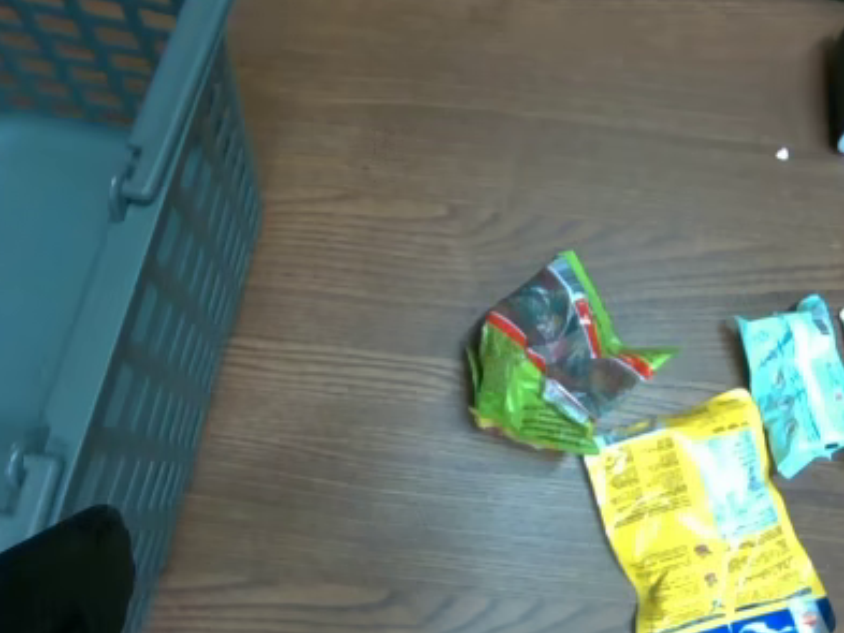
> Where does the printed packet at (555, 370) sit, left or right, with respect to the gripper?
The answer is right.
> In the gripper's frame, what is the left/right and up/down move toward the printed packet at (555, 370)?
Go 44 mm to the right and 179 mm down.
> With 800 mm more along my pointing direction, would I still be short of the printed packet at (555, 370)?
no
